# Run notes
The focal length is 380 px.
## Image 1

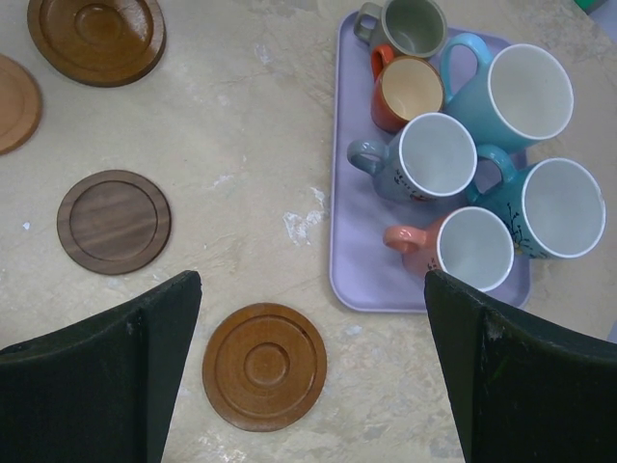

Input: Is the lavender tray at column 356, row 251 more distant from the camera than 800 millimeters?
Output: No.
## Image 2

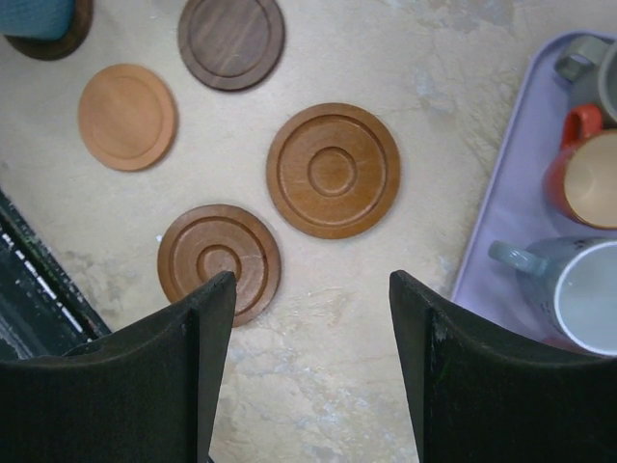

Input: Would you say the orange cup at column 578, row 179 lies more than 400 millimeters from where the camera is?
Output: No.
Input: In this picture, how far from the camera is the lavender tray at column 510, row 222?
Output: Somewhere near 303 millimeters.
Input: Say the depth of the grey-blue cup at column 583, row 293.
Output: The grey-blue cup at column 583, row 293 sits about 285 millimeters away.
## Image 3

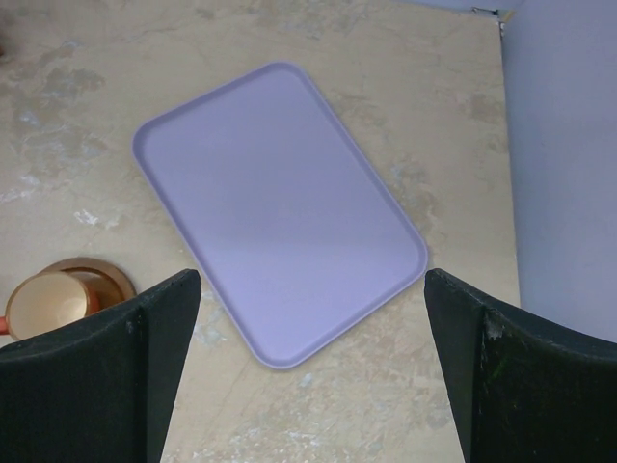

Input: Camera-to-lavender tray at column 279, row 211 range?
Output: Close to 421 millimeters.
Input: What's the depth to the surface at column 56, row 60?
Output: I'd estimate 427 millimeters.
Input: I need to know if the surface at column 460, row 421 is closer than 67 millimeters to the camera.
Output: No.
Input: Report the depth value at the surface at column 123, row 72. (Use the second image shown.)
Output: 321 millimeters.
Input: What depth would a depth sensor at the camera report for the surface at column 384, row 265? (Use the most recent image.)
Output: Maybe 424 millimeters.
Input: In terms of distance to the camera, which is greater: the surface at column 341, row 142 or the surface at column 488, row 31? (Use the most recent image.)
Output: It would be the surface at column 488, row 31.
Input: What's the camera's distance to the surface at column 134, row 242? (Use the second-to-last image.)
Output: It's about 345 millimeters away.
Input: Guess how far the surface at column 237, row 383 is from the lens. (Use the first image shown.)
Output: Close to 324 millimeters.
